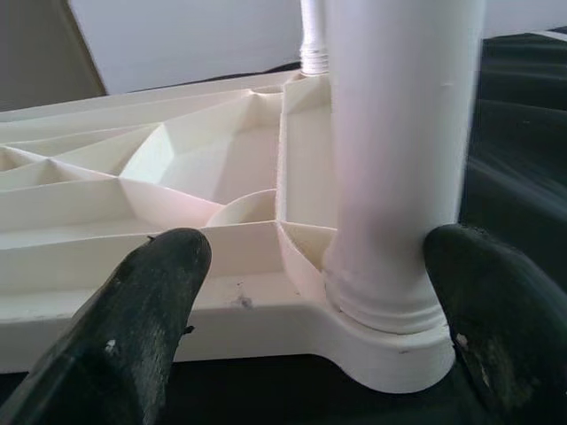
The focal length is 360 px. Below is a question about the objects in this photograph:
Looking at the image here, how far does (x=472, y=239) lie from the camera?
0.08m

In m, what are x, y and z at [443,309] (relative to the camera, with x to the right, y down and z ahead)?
(0.038, 0.025, 0.086)

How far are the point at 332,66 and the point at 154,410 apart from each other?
8.3 centimetres

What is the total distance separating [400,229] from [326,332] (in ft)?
0.16

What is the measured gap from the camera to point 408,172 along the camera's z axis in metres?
0.09

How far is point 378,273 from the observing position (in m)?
0.10

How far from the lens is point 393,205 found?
0.09 meters

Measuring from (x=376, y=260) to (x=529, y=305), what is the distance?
0.04 meters

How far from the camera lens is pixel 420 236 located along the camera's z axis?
95mm

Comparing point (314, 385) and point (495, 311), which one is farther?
point (314, 385)

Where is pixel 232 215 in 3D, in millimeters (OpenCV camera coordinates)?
(-21, 4, 149)

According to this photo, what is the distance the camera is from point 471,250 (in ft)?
0.26

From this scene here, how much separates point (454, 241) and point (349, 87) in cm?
4.4

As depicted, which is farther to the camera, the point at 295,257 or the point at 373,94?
the point at 295,257

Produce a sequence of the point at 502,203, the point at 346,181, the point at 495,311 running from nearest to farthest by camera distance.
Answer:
the point at 495,311 < the point at 346,181 < the point at 502,203

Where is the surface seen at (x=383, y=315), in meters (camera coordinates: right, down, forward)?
(0.030, 0.034, 0.109)

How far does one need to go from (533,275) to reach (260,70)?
52.4 cm

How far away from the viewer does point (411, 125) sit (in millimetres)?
84

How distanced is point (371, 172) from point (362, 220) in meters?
0.01

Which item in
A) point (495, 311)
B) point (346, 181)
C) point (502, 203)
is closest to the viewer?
point (495, 311)

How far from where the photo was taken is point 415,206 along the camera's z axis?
0.09 metres

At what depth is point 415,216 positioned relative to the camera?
0.09m

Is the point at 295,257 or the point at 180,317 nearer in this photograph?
the point at 180,317
